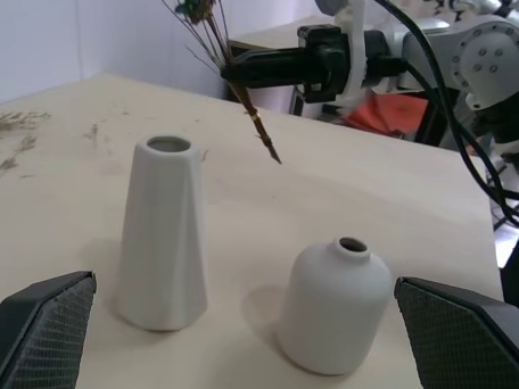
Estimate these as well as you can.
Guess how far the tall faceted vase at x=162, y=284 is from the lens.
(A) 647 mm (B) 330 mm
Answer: B
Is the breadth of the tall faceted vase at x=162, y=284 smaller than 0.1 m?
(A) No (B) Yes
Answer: B
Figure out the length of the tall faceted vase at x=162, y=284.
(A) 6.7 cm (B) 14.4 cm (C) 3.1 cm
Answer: B
